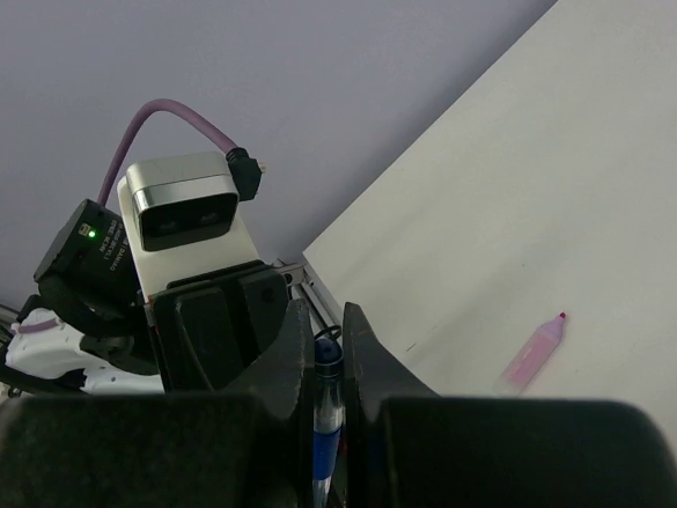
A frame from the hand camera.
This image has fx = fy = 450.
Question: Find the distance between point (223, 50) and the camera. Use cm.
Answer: It's 57.5 cm away.

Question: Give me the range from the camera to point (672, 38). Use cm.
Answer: Estimated at 53.9 cm.

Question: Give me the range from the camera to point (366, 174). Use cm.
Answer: It's 75.9 cm away.

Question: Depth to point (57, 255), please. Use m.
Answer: I'd say 0.243 m.

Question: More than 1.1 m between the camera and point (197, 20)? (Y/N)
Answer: N.

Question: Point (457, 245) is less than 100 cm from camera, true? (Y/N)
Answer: Y.

